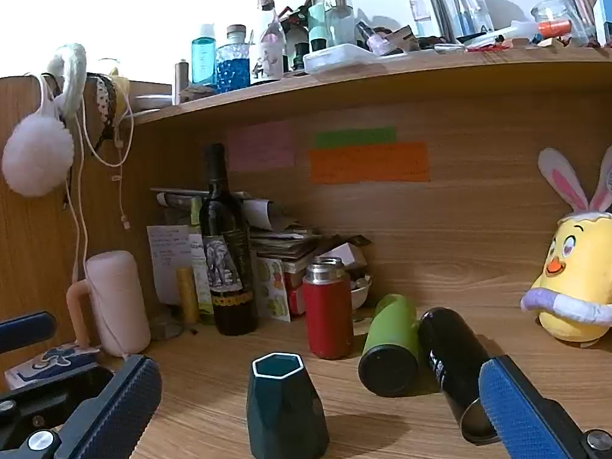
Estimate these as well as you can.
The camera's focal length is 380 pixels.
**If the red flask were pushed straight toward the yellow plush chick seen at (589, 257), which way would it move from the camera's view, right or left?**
Right.

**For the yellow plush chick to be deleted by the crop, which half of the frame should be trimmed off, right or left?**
Right.

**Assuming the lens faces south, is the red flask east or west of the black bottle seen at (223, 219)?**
West.

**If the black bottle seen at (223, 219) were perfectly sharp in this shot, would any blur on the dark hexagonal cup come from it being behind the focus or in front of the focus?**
In front of the focus.

